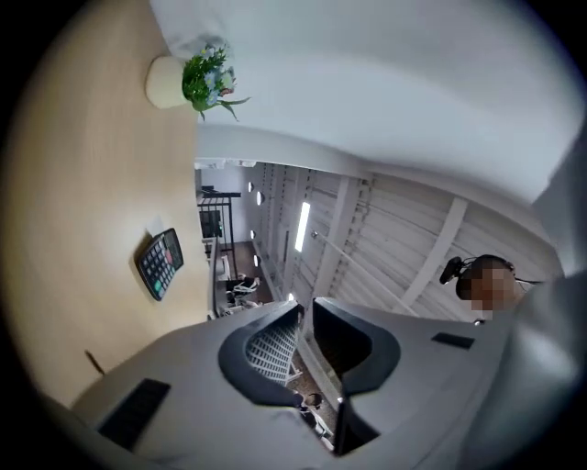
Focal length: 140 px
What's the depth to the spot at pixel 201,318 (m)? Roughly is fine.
0.50 m
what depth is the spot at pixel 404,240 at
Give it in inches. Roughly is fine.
67 in
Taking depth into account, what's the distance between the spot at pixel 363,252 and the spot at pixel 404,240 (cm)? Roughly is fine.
80 cm
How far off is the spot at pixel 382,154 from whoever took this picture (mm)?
1122 mm
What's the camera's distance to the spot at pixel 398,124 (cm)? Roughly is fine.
46 cm
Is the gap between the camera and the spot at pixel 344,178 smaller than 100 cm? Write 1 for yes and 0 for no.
0
